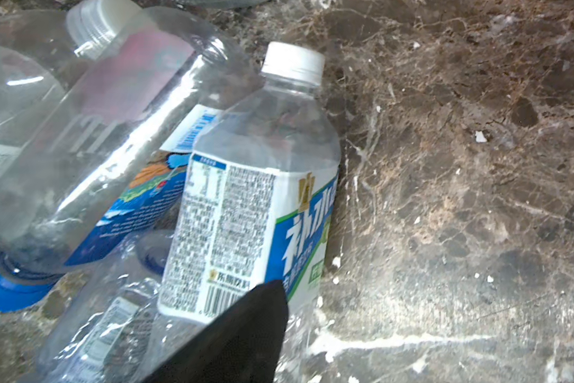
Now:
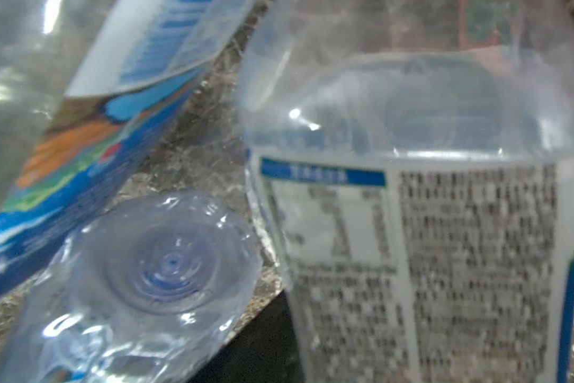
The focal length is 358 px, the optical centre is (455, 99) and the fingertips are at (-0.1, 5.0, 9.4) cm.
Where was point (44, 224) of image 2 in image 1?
[125, 216]
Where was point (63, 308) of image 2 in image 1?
[117, 268]
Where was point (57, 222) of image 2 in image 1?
[129, 220]
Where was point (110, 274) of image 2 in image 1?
[141, 256]
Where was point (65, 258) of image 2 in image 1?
[123, 247]
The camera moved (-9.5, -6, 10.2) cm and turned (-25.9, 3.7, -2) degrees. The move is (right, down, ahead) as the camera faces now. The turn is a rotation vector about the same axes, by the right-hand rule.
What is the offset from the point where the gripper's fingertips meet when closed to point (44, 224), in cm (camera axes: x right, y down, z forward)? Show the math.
In image 1: (125, 216)
Lens distortion: small
Corrected for the turn = (125, 216) rotated by (25.9, -3.7, 2) degrees = (92, 40)
Parallax in y = 40 − 224 = -184 px
Pixels from centre = 40 − 99 = -59 px
Depth = (focal length × move down − pixels from centre × move ahead) / parallax = (358 × (-6) − (-59) × 10.2) / (-184) = (-2148 − (-601.8)) / (-184) = -1546.2 / (-184) = 8.4 cm
Right of the camera ≈ -9.7 cm
Down from the camera ≈ 2.7 cm
Offset = (right, down, depth) − fingertips = (-9.7, 2.7, 8.4) − (-0.1, 5.0, 9.4) = (-9.6, -2.3, -1.0) cm
Between the fingers? no
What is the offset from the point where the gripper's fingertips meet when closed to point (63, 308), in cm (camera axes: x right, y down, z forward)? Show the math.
In image 1: (117, 268)
Lens distortion: small
Corrected for the turn = (117, 268) rotated by (25.9, -3.7, 2) degrees = (103, 88)
Parallax in y = 88 − 308 = -220 px
Pixels from centre = 88 − 99 = -11 px
Depth = (focal length × move down − pixels from centre × move ahead) / parallax = (358 × (-6) − (-11) × 10.2) / (-220) = (-2148 − (-112.2)) / (-220) = -2035.8 / (-220) = 9.3 cm
Right of the camera ≈ -10.2 cm
Down from the camera ≈ 5.1 cm
Offset = (right, down, depth) − fingertips = (-10.2, 5.1, 9.3) − (-0.1, 5.0, 9.4) = (-10.1, 0.1, -0.1) cm
Between the fingers? no
